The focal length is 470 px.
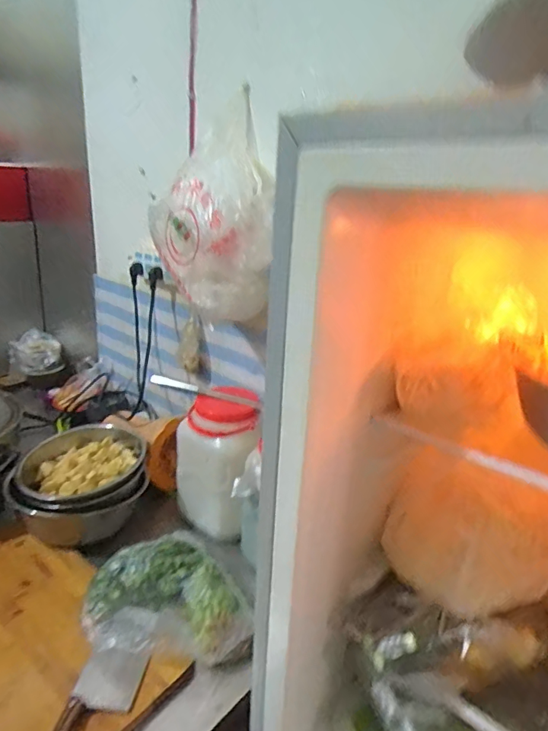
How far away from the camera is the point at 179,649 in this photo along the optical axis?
75.2 centimetres

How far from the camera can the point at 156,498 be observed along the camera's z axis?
123.2 centimetres

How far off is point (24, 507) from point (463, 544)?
81.4 centimetres

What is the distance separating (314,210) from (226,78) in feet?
3.162

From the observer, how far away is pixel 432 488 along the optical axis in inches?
19.74

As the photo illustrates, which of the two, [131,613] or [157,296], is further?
[157,296]

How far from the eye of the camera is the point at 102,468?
1.079 meters

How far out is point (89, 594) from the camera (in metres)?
0.810

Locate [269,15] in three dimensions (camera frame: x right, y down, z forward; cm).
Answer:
(-1.0, -76.2, 103.0)

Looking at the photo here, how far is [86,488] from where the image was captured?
3.345 ft

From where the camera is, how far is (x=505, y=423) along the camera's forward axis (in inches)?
16.78

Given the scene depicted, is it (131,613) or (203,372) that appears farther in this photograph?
(203,372)

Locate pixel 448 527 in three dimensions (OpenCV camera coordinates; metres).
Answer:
(0.177, 0.164, 0.480)

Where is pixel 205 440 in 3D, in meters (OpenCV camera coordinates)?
(-0.146, 0.160, 1.008)

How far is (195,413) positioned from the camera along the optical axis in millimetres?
1048

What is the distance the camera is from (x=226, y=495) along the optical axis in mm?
1021

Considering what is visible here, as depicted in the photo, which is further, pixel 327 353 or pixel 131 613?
pixel 131 613

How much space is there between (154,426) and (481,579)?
896mm

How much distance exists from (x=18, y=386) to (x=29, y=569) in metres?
1.058

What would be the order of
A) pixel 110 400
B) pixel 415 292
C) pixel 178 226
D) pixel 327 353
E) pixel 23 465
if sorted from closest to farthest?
pixel 327 353 < pixel 415 292 < pixel 178 226 < pixel 23 465 < pixel 110 400

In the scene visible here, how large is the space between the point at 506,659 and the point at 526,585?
0.232 feet

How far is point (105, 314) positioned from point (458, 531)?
1379mm

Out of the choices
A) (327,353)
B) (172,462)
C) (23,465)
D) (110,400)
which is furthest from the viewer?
(110,400)
